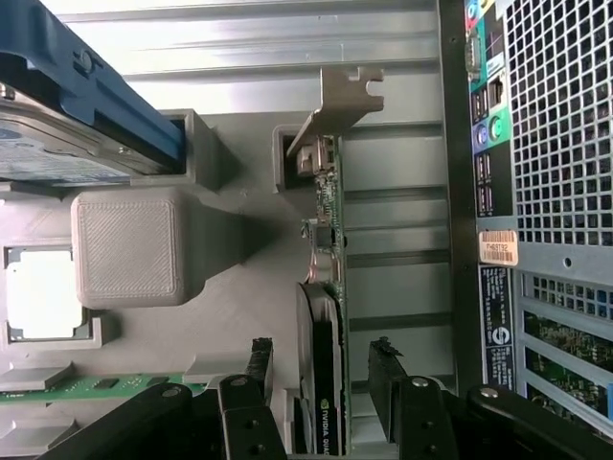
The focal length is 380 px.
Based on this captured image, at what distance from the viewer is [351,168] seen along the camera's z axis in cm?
23.6

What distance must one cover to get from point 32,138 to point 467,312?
0.22 m

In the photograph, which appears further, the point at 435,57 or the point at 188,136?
the point at 435,57

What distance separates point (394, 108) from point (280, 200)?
9.2 cm

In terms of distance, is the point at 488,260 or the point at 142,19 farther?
the point at 142,19

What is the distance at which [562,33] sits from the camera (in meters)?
0.14

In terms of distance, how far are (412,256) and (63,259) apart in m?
0.21

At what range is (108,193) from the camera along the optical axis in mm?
90

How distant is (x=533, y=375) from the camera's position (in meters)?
0.21

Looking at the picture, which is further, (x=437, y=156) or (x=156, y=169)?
(x=437, y=156)

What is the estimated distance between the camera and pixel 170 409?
0.286 feet

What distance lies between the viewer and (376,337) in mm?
236

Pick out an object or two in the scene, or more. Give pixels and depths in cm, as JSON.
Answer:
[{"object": "narrow green memory stick", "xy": [87, 388], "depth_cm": 20.9}, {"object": "hard drive", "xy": [49, 143], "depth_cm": 12.5}, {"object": "gpu", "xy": [324, 402], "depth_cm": 15.4}, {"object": "square silver chip", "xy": [38, 291], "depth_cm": 21.1}, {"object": "computer case", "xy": [556, 143], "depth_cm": 15.3}, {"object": "grey tray", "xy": [230, 287], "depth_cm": 23.0}]

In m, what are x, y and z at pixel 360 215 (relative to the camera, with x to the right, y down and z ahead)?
(0.034, -0.012, 0.236)

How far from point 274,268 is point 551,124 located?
15.7cm

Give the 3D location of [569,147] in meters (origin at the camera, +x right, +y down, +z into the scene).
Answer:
(0.101, -0.033, 0.142)

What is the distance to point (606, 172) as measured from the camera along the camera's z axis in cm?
12.6

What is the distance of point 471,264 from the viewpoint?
0.22 meters
